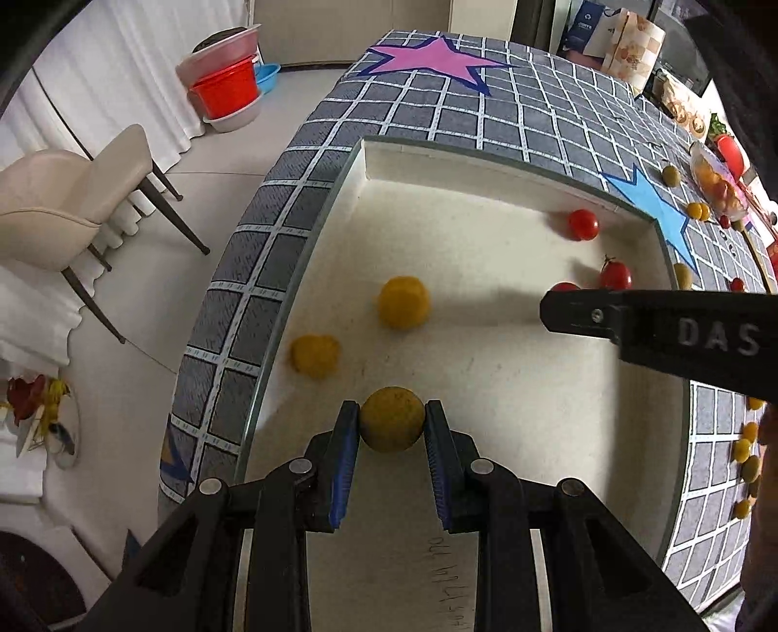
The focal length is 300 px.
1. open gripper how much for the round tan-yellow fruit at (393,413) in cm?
2.4
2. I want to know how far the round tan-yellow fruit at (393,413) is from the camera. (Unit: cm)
10.7
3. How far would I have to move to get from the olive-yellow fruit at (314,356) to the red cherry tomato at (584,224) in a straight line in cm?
17.4
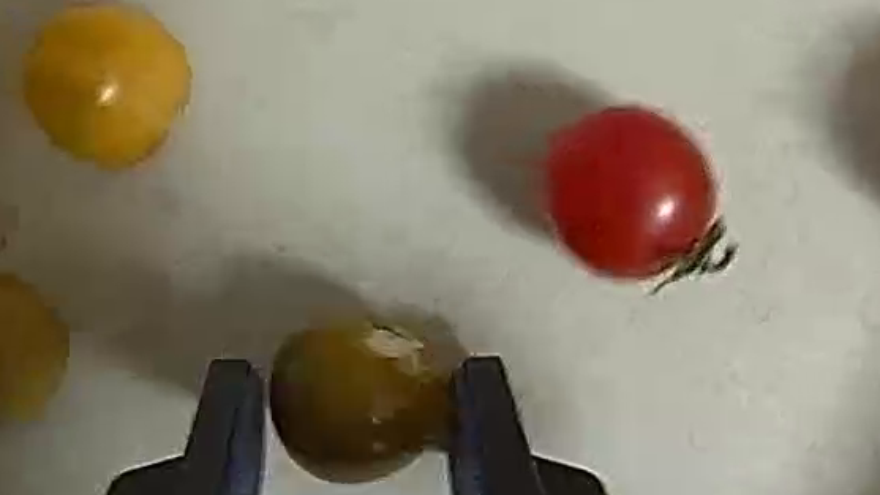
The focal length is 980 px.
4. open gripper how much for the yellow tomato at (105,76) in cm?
2.4
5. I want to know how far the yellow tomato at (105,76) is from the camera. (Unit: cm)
13.8
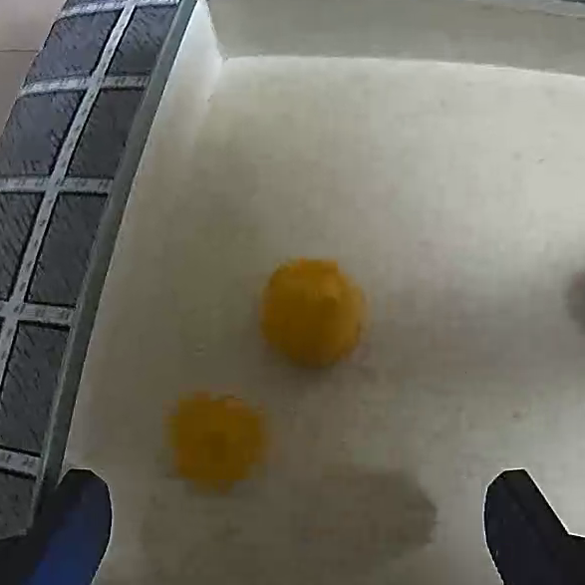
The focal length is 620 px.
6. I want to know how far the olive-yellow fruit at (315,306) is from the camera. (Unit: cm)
13.4
